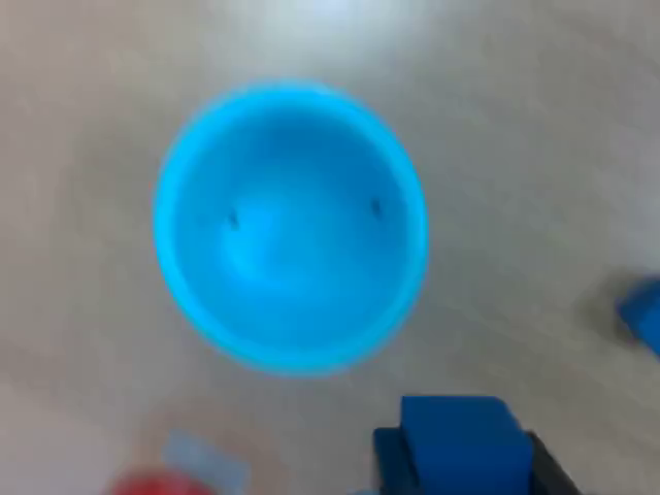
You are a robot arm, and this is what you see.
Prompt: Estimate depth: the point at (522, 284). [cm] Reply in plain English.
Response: I'd say 30.0 centimetres.

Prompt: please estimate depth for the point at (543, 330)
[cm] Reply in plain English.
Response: Roughly 30.3 centimetres.

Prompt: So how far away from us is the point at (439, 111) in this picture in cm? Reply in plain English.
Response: Maybe 29.0 centimetres.

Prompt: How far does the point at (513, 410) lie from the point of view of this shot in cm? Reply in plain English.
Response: It's 31.0 centimetres away.

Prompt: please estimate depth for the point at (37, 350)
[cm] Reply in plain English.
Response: It's about 31.7 centimetres away.

